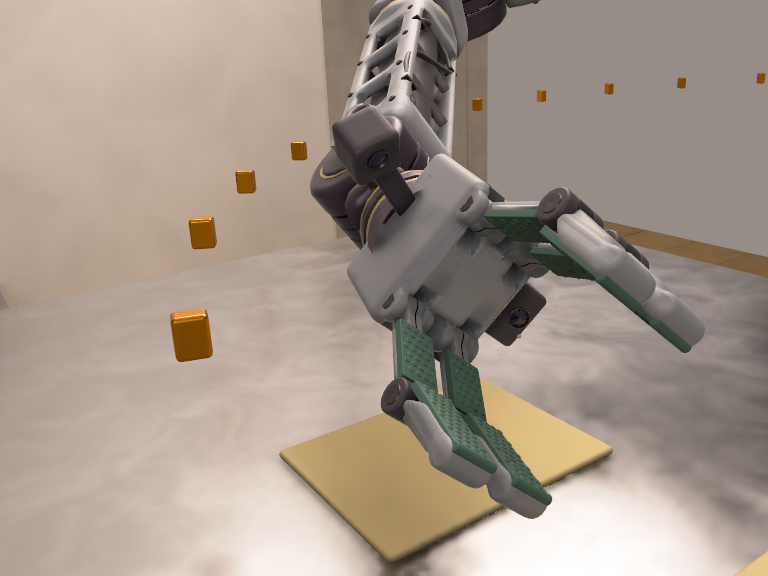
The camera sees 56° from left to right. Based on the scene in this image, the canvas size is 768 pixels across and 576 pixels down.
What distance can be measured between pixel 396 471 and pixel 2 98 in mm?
1967

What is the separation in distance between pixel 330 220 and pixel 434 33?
2.021 metres

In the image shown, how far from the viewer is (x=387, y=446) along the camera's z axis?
43.5 cm

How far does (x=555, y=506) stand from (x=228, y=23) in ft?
7.111

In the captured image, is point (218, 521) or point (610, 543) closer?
point (610, 543)

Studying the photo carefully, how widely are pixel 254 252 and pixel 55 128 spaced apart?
2.413 ft

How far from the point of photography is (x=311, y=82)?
2.457 m

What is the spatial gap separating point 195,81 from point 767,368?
2.043m

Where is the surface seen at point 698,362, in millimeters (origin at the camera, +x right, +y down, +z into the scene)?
(232, 55, 535)

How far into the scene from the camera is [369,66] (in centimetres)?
58.2

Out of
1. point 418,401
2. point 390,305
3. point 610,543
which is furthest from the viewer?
point 610,543

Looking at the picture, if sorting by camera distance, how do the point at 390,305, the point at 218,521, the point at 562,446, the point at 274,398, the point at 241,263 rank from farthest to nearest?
the point at 241,263
the point at 274,398
the point at 562,446
the point at 218,521
the point at 390,305

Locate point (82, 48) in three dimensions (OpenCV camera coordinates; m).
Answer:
(-0.849, -0.674, 2.040)

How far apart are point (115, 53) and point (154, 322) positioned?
5.554 ft

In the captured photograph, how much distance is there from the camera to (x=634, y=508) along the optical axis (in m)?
0.377

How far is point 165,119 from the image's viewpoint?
221.7cm

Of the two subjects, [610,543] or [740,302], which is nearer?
[610,543]

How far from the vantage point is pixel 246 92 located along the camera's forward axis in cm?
233.8

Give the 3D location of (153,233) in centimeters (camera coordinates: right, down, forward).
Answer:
(-72.7, -17.2, 228.5)

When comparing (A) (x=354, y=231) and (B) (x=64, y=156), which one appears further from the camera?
(B) (x=64, y=156)

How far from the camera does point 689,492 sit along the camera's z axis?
0.388 metres

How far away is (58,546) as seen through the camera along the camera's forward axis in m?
0.369

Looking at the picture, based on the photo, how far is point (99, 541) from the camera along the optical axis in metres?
0.371
